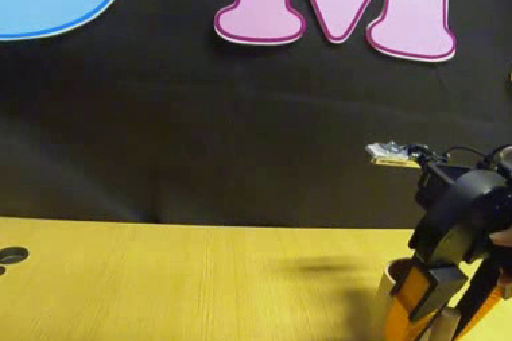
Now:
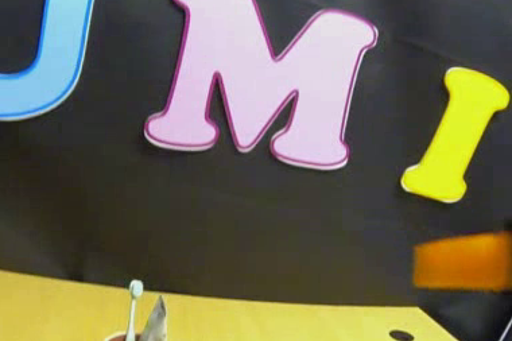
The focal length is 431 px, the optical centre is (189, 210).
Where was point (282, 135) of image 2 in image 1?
[378, 23]
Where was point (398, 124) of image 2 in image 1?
[499, 14]
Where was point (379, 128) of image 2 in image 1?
[481, 17]
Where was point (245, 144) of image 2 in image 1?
[338, 35]
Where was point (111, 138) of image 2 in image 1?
[175, 44]
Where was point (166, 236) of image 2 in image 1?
[254, 158]
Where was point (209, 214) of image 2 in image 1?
[306, 128]
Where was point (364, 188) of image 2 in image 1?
[473, 86]
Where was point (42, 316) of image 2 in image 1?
[118, 266]
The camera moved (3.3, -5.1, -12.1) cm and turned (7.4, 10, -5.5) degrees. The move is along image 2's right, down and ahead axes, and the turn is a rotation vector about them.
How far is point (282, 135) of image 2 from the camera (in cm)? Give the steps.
Same point in image 1: (378, 23)
Lens distortion: too large to triangulate
Depth by eye ≈ 68.8 cm
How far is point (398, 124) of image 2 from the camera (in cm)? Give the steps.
Same point in image 1: (499, 14)
Lens distortion: too large to triangulate
Depth by eye ≈ 69.6 cm
